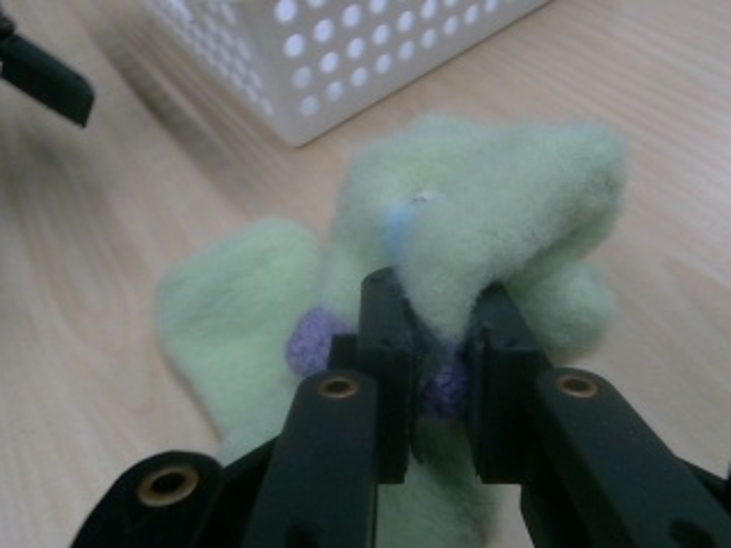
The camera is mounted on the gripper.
Q: the depth at the sock at (478,215)? Measure in cm.
A: 9.0 centimeters.
Q: If I'm looking through this camera, how far away is the counter at (720,229)? Measure in cm.
A: 19.5 centimeters.
Q: Which is at less depth: the surface at (544,400) or the basket at (355,51)?
A: The surface at (544,400).
Q: which is nearer, the surface at (140,368) or the surface at (131,85)
A: The surface at (140,368).
Q: does the surface at (30,428) sit closer to the lens than the surface at (444,37) does
Write 1 for yes and 0 for no.
A: 1
Q: How far away does the surface at (133,343) sit from the point where this was shot? Measure in cm.
A: 20.2 centimeters.
Q: What is the distance between the camera and the surface at (649,124)? Measure in cm.
A: 23.1 centimeters.
